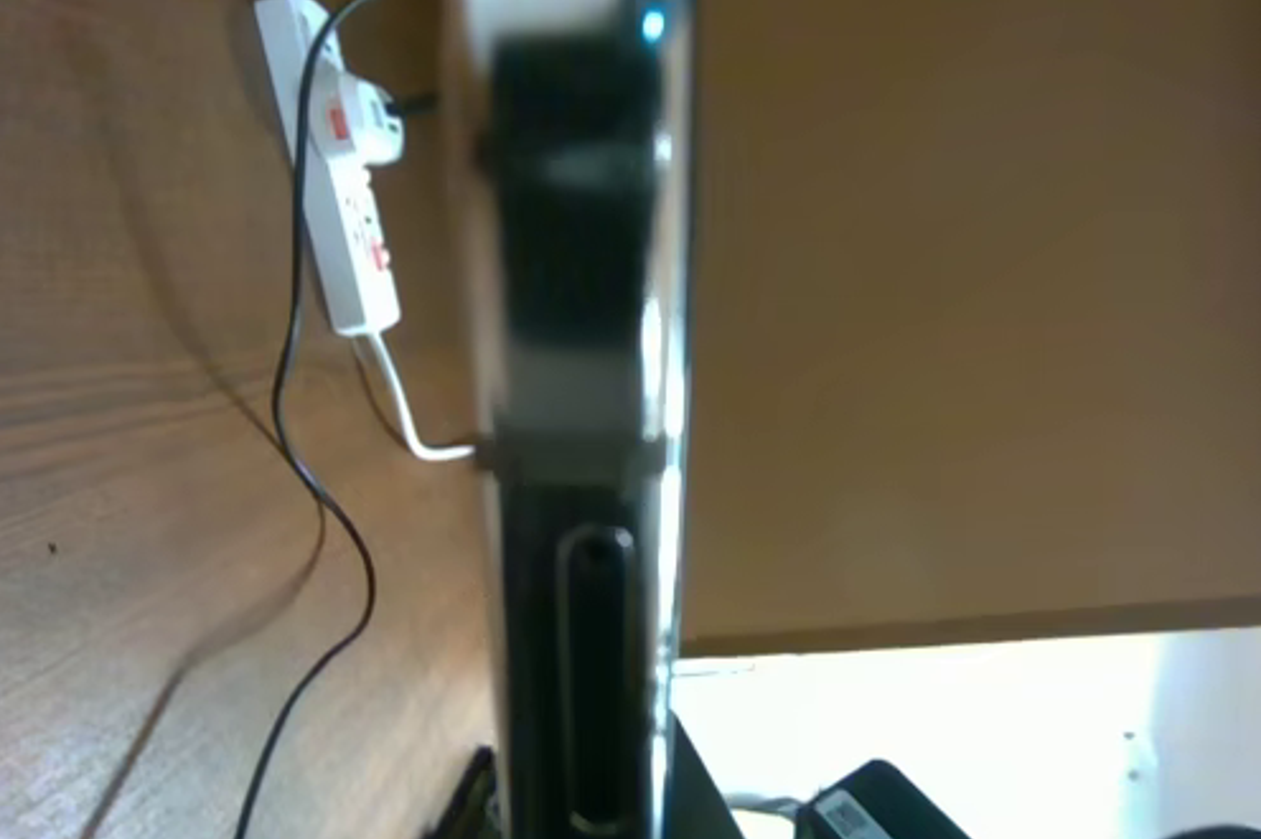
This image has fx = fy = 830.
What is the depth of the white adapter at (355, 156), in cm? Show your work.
Physical size ≈ 5.8 cm
Endpoints: (308, 168), (399, 146)
Apparent size = √((399 - 308)² + (168 - 146)²) = 94 px
Distance = focal length × physical size / apparent size = 830 × 5.8 / 94 = 51.2 cm
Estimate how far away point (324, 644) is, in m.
0.465
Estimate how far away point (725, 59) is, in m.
0.806
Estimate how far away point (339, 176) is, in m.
0.515
